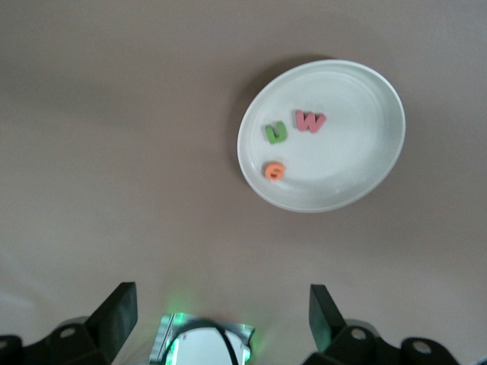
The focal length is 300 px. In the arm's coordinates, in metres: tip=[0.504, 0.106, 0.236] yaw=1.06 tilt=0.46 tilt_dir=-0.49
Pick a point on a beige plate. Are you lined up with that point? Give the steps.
Beige plate: pixel (358, 179)
Spot straight below the gripper: (231, 127)
Gap right in the picture ≈ 0.168 m
Gap up in the picture ≈ -0.072 m
Picture right, in the arm's axes = (cos(yaw), sin(yaw)) = (cos(1.06), sin(1.06)) = (0.489, 0.872)
Picture up, in the arm's axes = (-sin(yaw), cos(yaw)) = (-0.872, 0.489)
Move = gap right × picture right + gap up × picture up = 0.168 × (0.489, 0.872) + (-0.072) × (-0.872, 0.489) = (0.145, 0.111) m
New position = tip + move = (0.504, 0.106) + (0.145, 0.111) = (0.649, 0.217) m
Length of the move = √(0.145² + 0.111²) = 0.183 m
Lined up (within 0.02 m)? 0.183 ≥ 0.02, so no
